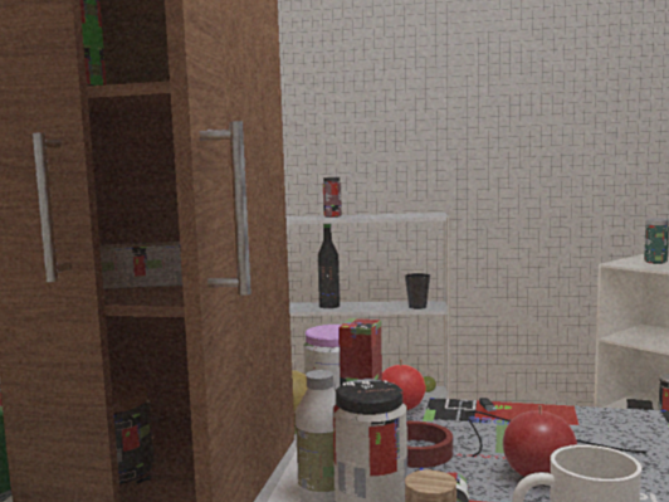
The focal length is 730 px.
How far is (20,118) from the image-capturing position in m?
0.716

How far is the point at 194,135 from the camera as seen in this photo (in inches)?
22.71

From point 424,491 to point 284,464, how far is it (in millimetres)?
270

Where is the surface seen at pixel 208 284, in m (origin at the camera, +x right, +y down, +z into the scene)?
(-0.106, 0.029, 0.609)

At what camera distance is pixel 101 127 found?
37.82 inches

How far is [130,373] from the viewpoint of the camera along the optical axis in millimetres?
1005

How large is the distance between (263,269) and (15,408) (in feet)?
1.008

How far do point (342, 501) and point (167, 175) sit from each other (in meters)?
0.469

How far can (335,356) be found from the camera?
3.466 ft

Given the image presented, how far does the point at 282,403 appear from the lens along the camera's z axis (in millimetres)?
908

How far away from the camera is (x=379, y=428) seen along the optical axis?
0.716 meters

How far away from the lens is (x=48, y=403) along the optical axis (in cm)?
75.7

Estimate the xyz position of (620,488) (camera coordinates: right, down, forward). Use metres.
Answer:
(0.247, 0.206, 0.644)

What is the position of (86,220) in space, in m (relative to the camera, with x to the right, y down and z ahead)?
(-0.247, -0.030, 0.717)

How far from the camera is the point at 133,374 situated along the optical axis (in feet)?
3.295
